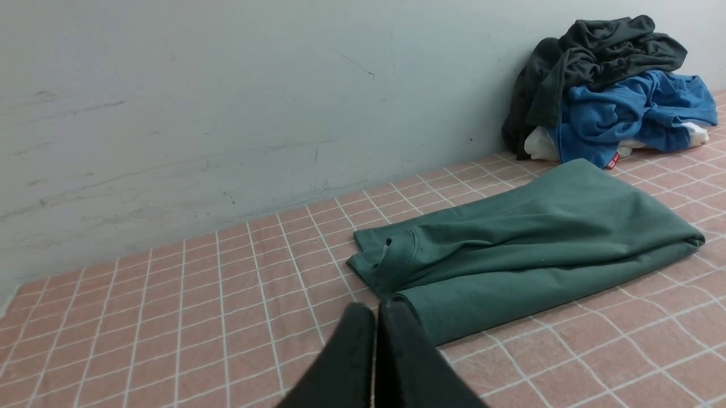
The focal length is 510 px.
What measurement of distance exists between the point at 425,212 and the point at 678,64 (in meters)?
0.430

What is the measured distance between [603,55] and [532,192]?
301 millimetres

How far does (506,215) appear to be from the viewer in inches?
23.22

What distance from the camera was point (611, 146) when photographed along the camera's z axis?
2.397ft

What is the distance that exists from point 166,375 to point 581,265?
1.388 ft

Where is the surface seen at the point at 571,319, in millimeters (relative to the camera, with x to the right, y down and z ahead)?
(187, 100, 468)

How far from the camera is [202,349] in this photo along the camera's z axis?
528mm

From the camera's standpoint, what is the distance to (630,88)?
72.5cm

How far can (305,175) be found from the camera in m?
0.814

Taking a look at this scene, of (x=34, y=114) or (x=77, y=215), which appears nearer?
(x=34, y=114)

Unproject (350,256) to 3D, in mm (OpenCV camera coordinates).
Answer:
(-19, 59, 648)

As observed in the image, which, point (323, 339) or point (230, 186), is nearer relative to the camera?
point (323, 339)

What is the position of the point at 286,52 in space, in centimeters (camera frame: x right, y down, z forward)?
(-11.2, -22.3, 72.7)

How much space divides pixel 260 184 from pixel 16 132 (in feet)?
1.073

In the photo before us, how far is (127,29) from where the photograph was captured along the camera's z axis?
0.662 metres

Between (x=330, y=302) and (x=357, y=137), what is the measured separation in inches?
12.90

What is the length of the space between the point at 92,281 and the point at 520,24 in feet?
2.420

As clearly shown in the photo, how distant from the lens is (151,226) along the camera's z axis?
30.92 inches

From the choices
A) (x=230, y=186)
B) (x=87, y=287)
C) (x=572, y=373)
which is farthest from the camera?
(x=230, y=186)

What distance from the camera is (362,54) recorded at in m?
0.757

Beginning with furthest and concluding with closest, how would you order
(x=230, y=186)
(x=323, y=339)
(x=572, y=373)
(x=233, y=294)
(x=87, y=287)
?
1. (x=230, y=186)
2. (x=87, y=287)
3. (x=233, y=294)
4. (x=323, y=339)
5. (x=572, y=373)

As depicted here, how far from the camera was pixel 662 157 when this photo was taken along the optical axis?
756 millimetres

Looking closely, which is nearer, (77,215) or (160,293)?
(160,293)
